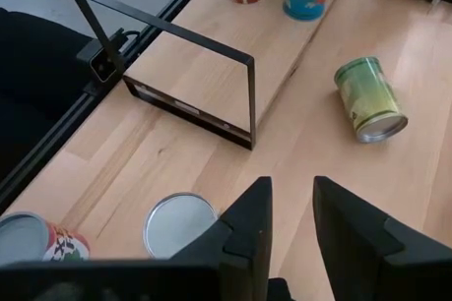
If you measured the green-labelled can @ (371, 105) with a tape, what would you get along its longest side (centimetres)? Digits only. 11.4
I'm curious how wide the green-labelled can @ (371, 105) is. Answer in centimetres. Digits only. 6.3
